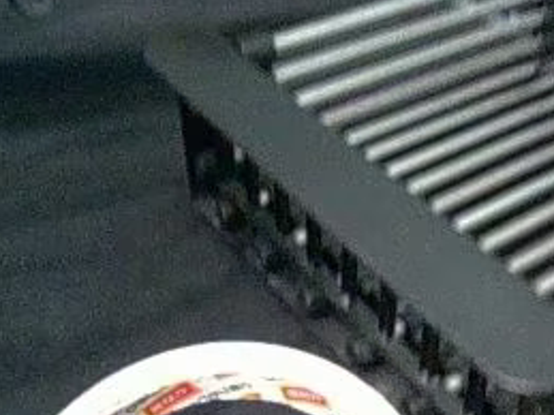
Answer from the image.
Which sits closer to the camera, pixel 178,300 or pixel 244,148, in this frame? Pixel 244,148.
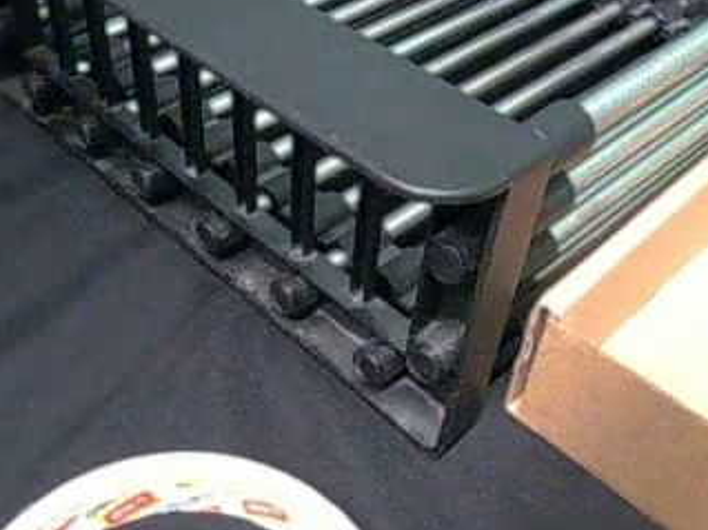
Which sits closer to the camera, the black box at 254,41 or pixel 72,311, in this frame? The black box at 254,41.
